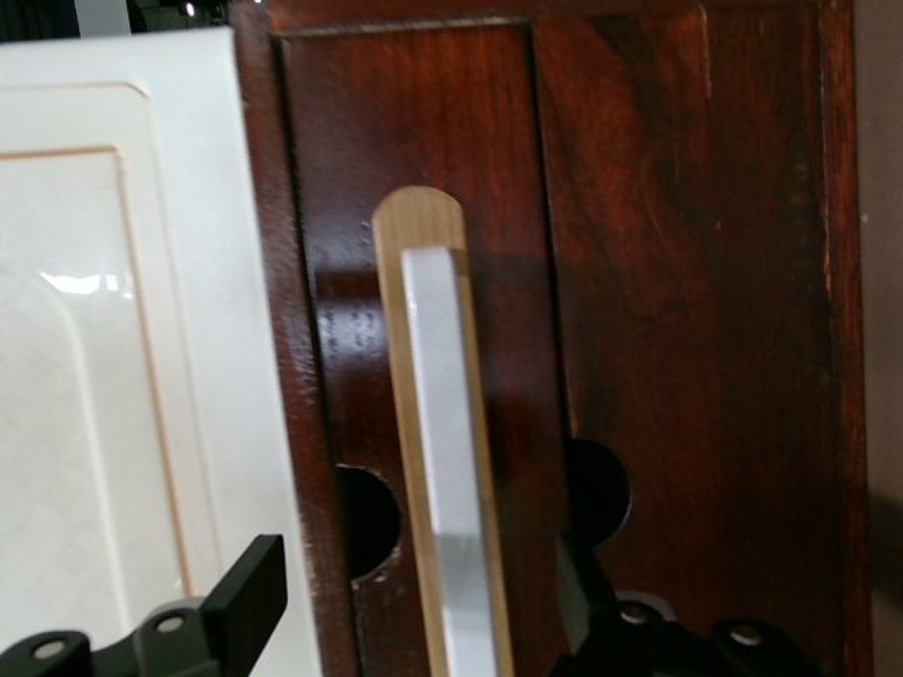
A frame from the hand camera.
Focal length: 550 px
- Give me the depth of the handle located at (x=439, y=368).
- 0.153 metres
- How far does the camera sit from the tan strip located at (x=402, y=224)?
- 0.175 metres
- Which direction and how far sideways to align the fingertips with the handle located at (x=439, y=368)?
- 0.008 metres to the right
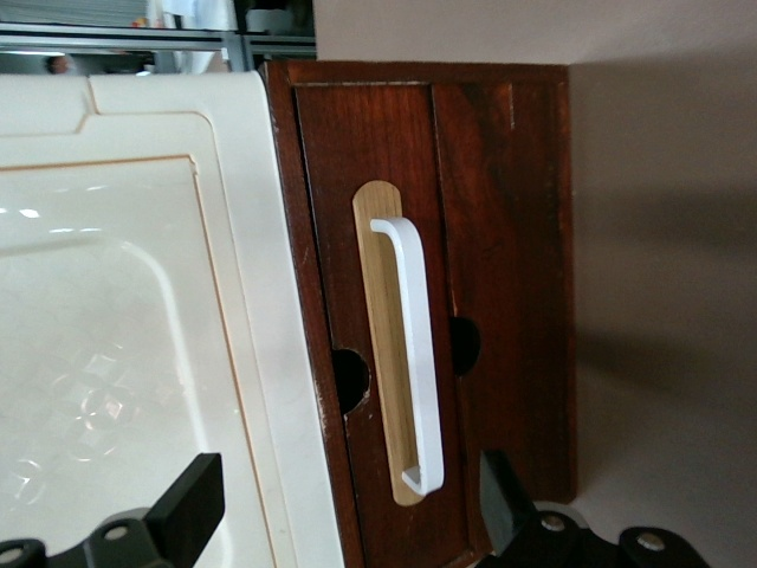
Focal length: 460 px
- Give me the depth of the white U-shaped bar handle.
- 0.250 metres
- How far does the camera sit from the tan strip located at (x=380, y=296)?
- 0.264 metres
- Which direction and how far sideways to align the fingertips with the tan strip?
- 0.012 metres to the right
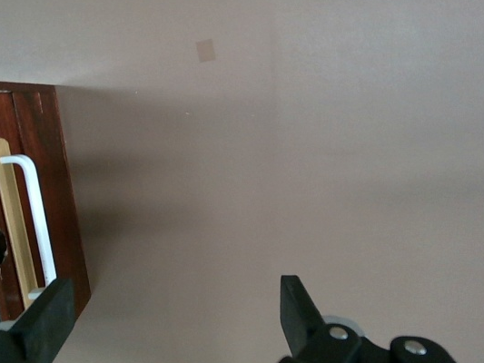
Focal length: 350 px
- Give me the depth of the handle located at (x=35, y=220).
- 0.393 metres
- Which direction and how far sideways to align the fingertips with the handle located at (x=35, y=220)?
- 0.171 metres to the left
